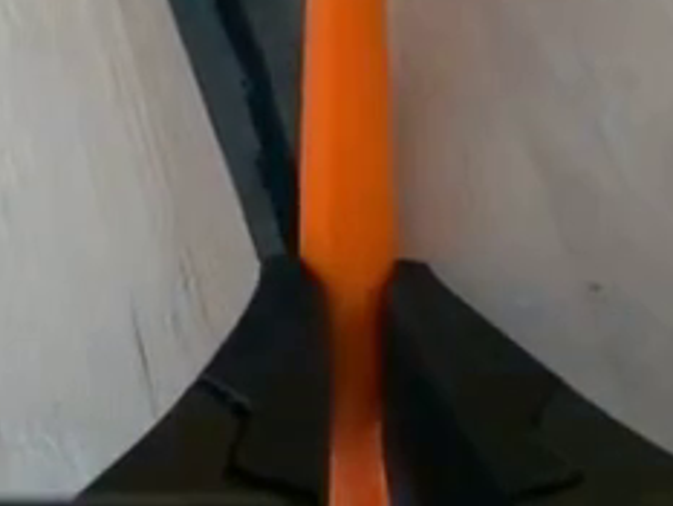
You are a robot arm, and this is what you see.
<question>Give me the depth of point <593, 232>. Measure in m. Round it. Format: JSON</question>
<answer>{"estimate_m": 0.09}</answer>
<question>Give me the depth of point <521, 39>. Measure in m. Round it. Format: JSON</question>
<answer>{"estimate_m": 0.09}</answer>
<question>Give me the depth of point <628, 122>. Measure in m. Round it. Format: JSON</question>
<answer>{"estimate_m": 0.09}</answer>
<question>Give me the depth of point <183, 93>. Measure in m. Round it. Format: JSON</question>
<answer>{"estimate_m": 0.10}</answer>
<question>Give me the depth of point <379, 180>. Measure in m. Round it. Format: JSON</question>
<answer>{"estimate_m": 0.09}</answer>
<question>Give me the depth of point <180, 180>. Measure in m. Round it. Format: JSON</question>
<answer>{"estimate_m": 0.11}</answer>
